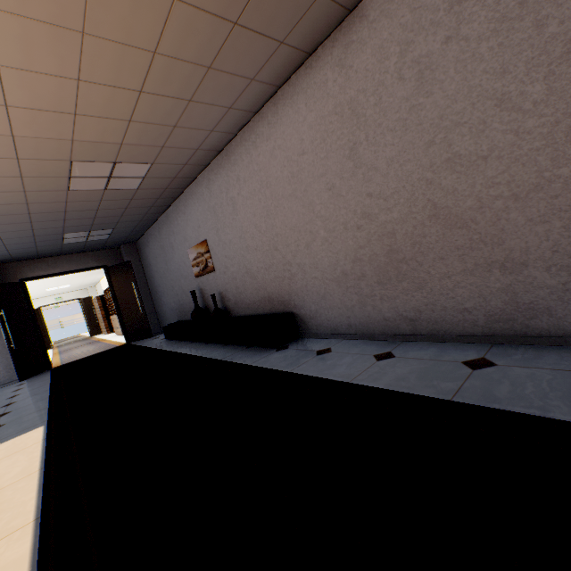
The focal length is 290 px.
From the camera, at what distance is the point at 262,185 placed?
12.8 ft

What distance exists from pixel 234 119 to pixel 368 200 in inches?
83.9

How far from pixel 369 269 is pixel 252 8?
2.40 metres

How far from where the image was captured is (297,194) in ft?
11.3

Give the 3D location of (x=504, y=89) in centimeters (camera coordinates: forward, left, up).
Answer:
(188, -144, 129)

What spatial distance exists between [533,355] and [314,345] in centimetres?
206

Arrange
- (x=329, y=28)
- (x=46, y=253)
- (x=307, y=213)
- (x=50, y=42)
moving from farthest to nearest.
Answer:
(x=46, y=253) > (x=307, y=213) > (x=329, y=28) > (x=50, y=42)

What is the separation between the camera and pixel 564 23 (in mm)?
1633

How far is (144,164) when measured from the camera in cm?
419

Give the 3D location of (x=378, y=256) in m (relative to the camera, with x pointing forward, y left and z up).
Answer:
(2.85, -0.93, 0.29)

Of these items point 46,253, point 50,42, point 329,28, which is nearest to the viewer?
point 50,42

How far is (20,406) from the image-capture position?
14.4 feet

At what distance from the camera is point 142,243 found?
8.56 meters

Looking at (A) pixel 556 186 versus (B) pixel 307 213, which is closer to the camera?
(A) pixel 556 186

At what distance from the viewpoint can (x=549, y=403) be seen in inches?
56.7

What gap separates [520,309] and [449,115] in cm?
153

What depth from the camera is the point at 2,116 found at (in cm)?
261

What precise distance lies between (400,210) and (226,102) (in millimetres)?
2317

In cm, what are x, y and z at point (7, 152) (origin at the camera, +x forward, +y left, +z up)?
(311, 303, 145)

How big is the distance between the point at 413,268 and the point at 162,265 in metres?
6.76

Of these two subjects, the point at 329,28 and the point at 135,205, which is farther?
the point at 135,205

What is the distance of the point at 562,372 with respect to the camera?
167 cm
